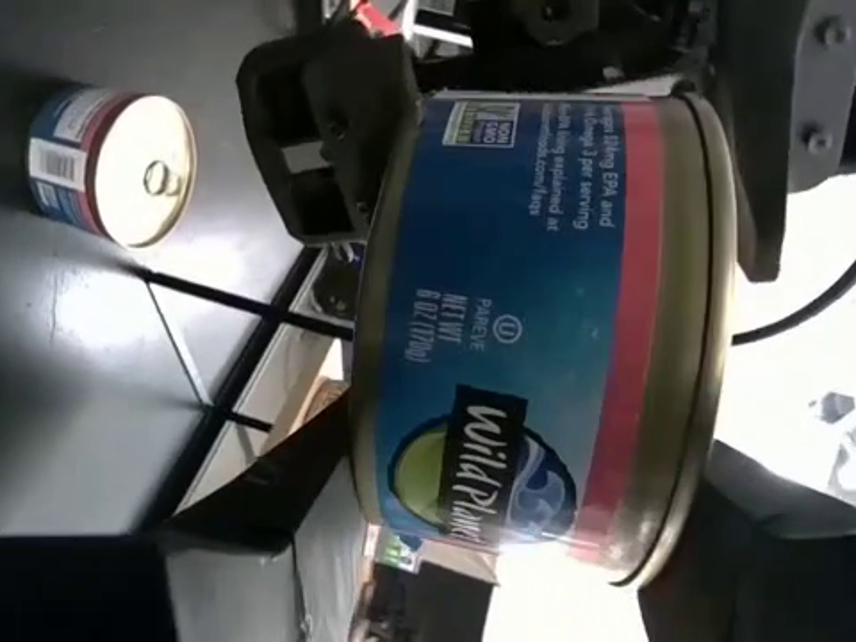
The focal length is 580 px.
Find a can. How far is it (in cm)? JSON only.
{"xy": [111, 152], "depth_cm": 28.8}
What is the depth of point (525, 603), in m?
3.958
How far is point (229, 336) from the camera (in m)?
0.580
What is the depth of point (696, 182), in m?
0.073
